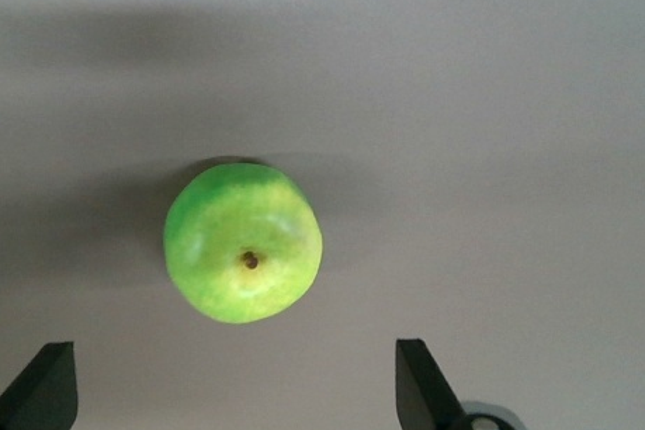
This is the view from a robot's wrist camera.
Input: Determine the physical width of the small round bright green apple. Measure in meters. No need to be exact.
Output: 0.08
Input: From the camera, how far is the small round bright green apple, in meters? No need to be exact.
Output: 0.26
